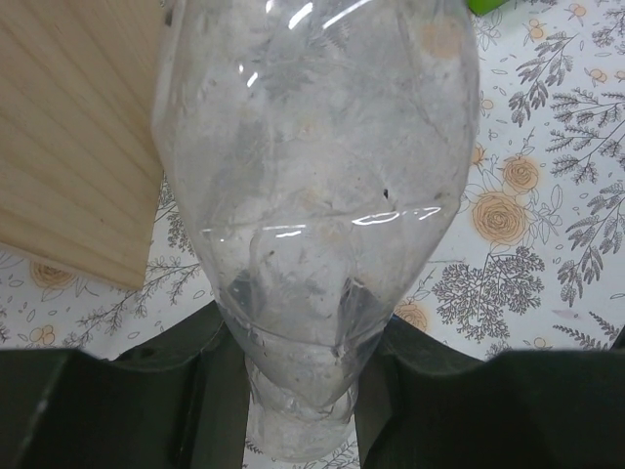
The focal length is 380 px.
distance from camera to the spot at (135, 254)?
25.7 centimeters
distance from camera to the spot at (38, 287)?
27.2 centimeters
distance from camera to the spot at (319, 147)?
6.1 centimeters
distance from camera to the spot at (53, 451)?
3.6 centimeters
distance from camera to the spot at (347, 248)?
6.4 centimeters
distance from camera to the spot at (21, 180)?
15.5 centimeters
